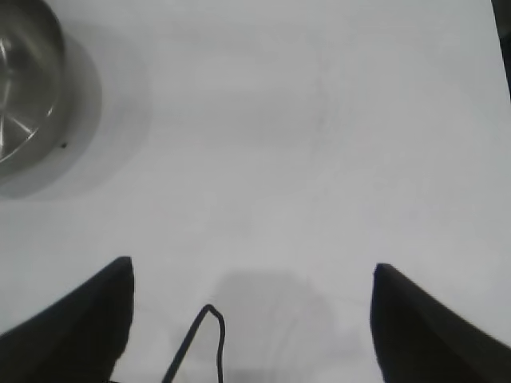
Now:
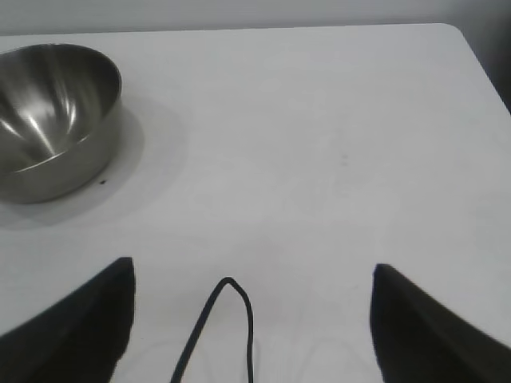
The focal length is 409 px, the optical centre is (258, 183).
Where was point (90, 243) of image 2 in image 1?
[63, 219]
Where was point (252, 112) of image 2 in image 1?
[218, 53]
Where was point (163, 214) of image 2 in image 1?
[132, 185]
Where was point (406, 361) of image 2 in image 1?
on the gripper
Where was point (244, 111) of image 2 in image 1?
[209, 51]
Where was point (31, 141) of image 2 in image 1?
out of view
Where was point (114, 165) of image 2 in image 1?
[73, 123]
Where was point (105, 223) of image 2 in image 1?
[75, 195]
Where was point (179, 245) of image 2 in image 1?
[151, 221]
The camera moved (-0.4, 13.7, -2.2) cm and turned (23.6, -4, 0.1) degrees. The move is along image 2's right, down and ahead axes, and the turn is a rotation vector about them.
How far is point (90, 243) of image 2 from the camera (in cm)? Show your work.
Same point in image 1: (63, 219)
Lens distortion: small
With the camera's turn undone = (63, 219) rotated by (-23.6, 4, -0.1) degrees = (75, 402)
Disparity in y = 402 - 243 = 159 px
Pixels from centre = 402 - 183 = 219 px
Depth = (focal length * move down - pixels from centre * move ahead) / disparity = (409 * 13.7 - 219 * (-2.2)) / 159 = (5603.3 - (-481.8)) / 159 = 6085.1 / 159 = 38.3 cm
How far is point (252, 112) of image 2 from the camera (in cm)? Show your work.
Same point in image 1: (218, 53)
Lens distortion: small
With the camera's turn undone = (218, 53) rotated by (-23.6, 4, -0.1) degrees = (248, 226)
Disparity in y = 226 - 112 = 114 px
Pixels from centre = 226 - 183 = 43 px
Depth = (focal length * move down - pixels from centre * move ahead) / disparity = (409 * 13.7 - 43 * (-2.2)) / 114 = (5603.3 - (-94.6)) / 114 = 5697.9 / 114 = 50.0 cm
